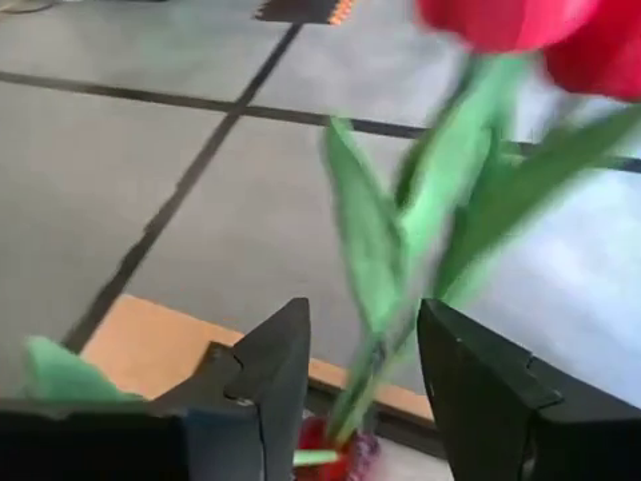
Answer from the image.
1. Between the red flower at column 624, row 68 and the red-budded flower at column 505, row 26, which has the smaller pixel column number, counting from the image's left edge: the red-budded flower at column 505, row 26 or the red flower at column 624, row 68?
the red-budded flower
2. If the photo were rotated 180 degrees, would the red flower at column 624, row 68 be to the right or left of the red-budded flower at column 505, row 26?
left
